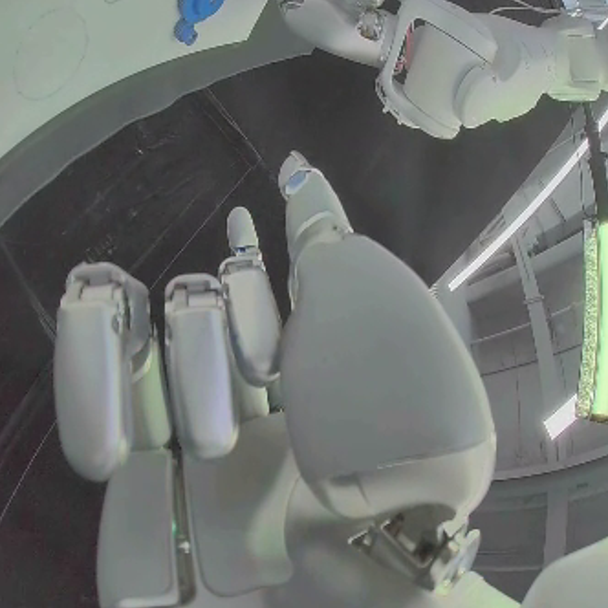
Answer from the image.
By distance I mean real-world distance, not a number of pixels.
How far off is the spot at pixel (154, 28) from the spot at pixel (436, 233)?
50.3 in
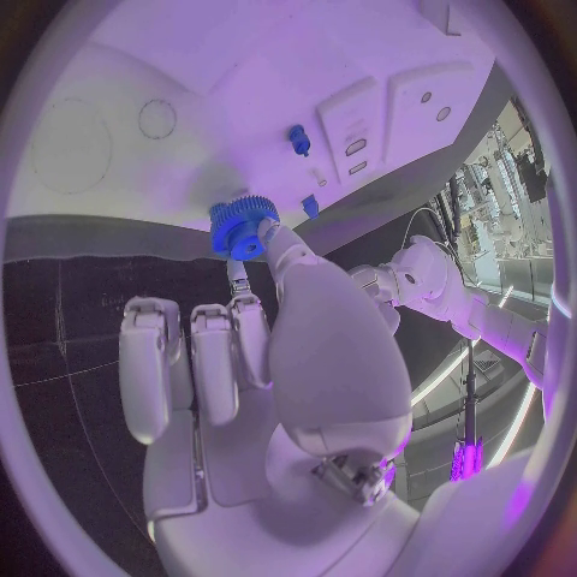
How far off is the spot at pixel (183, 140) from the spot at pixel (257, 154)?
2.4 in
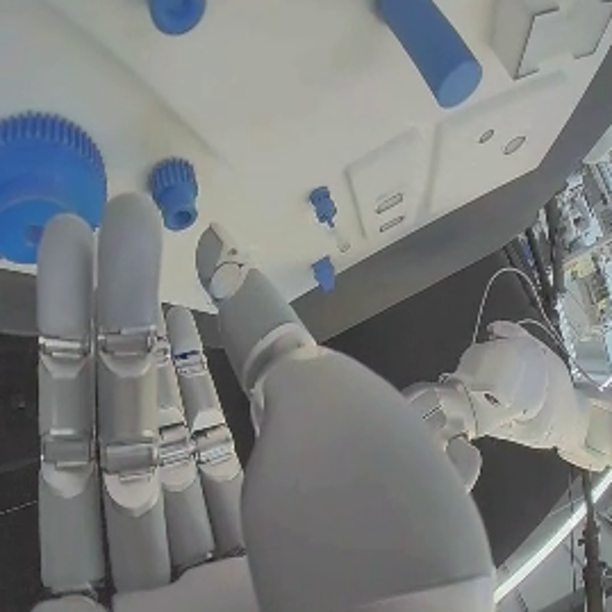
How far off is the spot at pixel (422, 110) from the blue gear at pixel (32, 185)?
7.5 in
